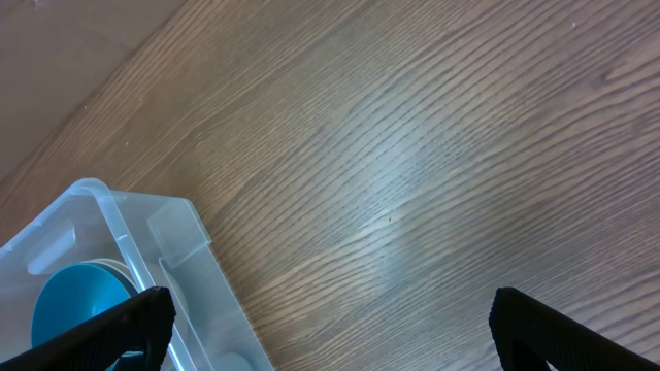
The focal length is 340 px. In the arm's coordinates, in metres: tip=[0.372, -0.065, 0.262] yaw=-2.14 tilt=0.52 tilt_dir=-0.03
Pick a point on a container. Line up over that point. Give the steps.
Container: pixel (161, 217)
Going straight down, the gripper lands at: (400, 220)
Offset right in the picture ≈ -0.297 m
Offset up in the picture ≈ -0.006 m
Picture right, in the arm's axes = (cos(yaw), sin(yaw)) = (cos(-2.14), sin(-2.14)) = (-0.539, -0.842)
Picture up, in the arm's axes = (-sin(yaw), cos(yaw)) = (0.842, -0.539)
Move = offset right × picture right + offset up × picture up = -0.297 × (-0.539, -0.842) + (-0.006) × (0.842, -0.539) = (0.155, 0.253) m
Target = tip + move = (0.372, -0.065) + (0.155, 0.253) = (0.527, 0.188) m
Distance to move = √(0.155² + 0.253²) = 0.297 m
Lined up before the move (within 0.02 m)? 0.297 ≥ 0.02, so no
